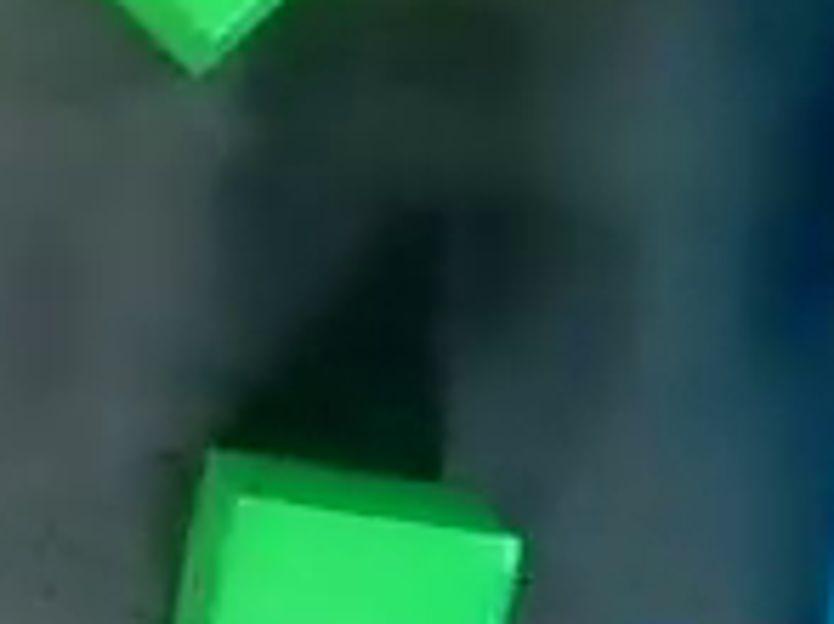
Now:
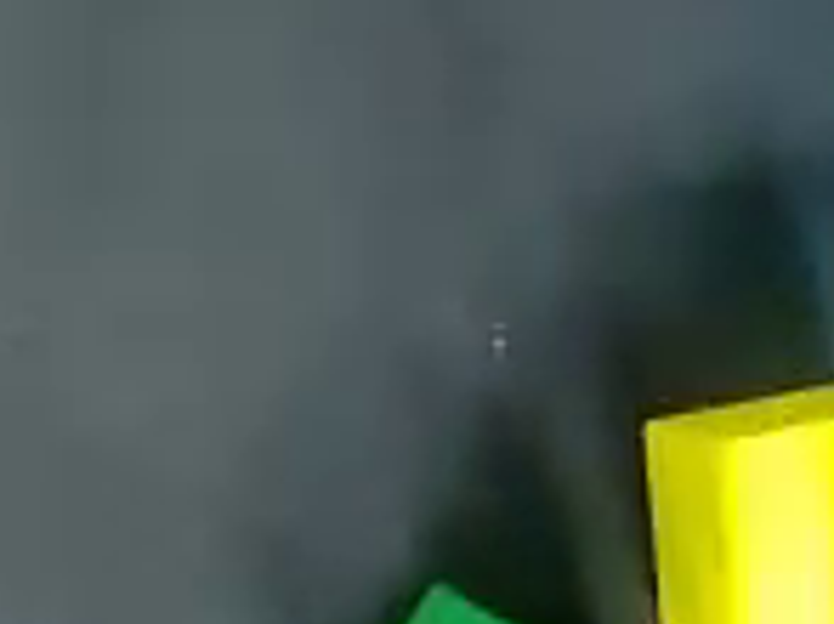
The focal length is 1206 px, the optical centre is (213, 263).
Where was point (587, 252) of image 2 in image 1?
out of view
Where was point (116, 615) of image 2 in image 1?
out of view
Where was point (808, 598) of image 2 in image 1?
out of view
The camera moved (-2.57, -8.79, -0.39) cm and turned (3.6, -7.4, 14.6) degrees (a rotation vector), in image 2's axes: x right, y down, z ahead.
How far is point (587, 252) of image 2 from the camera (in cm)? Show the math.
Same point in image 1: out of view, so can't triangulate
Depth by eye: about 14.4 cm
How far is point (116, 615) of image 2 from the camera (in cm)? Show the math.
Same point in image 1: out of view, so can't triangulate
Depth by eye: about 14.5 cm
